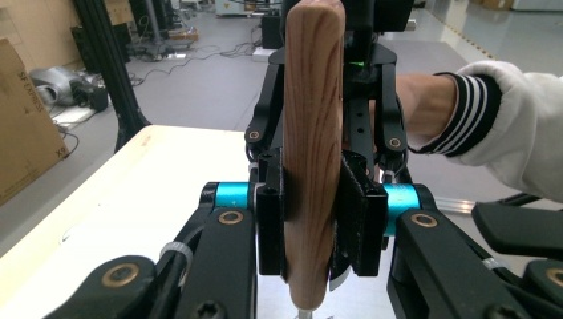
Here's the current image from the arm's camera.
**Question:** How far do you reckon point [389, 138] is from point [185, 19]? I need it in feet. Digits only.
**Answer:** 14.8

**Question:** How far do you reckon point [162, 109] is from point [24, 213]? I need it in feet. Digits only.
**Answer:** 3.5

**Question:** How far do you reckon point [450, 181] is from point [321, 45]? I need it in feet. Digits only.
**Answer:** 5.4

**Question:** Which is the far one, point [185, 19] or point [389, 138]?
**Answer:** point [185, 19]

**Question:** How far away does point [450, 181] sit from the point where this was shot? I need it in feet. Digits only.
**Answer:** 4.8

**Question:** How much farther into the scene does point [24, 213] lie than point [321, 45]? I need it in feet. Digits only.
**Answer:** 4.0

**Question:** Order point [162, 109] and point [368, 227] by distance to the camera: which is closest?
**Answer:** point [368, 227]

